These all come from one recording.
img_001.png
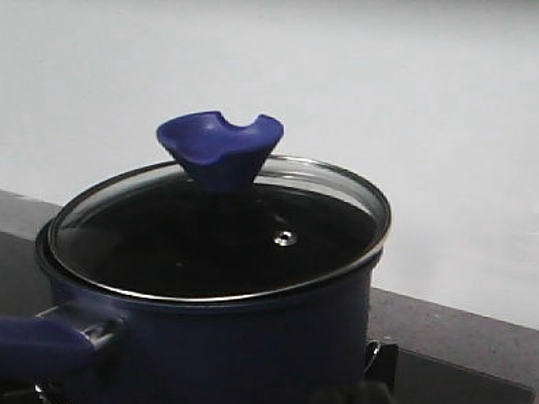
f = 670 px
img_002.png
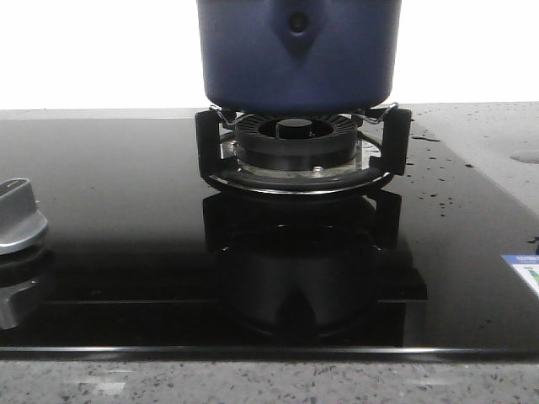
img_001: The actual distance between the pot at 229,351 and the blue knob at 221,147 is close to 10.5 centimetres.
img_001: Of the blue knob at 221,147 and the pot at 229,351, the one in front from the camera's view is the pot.
